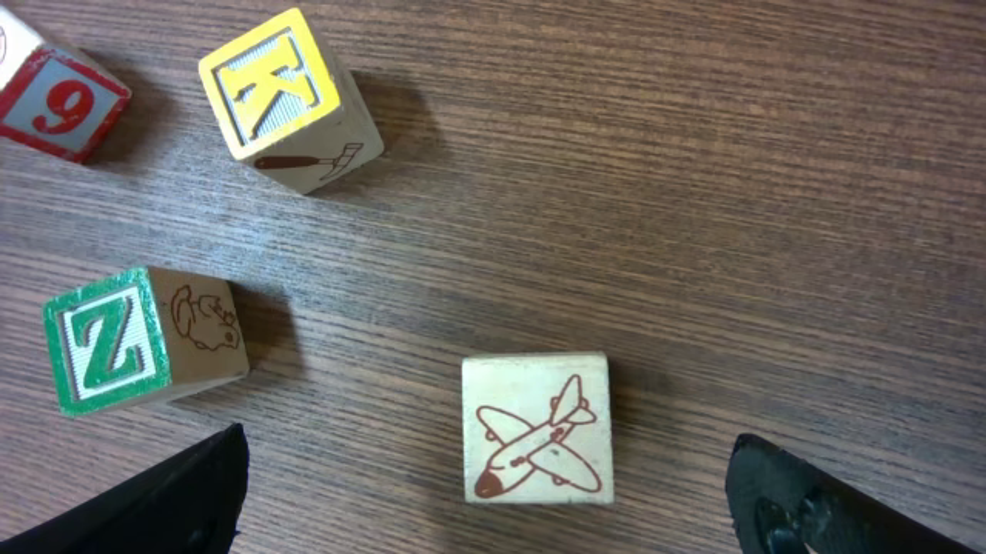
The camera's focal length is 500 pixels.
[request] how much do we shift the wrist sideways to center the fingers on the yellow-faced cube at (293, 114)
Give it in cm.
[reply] 4.6 left
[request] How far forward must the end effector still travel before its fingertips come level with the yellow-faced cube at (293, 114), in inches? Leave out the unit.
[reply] 1.9
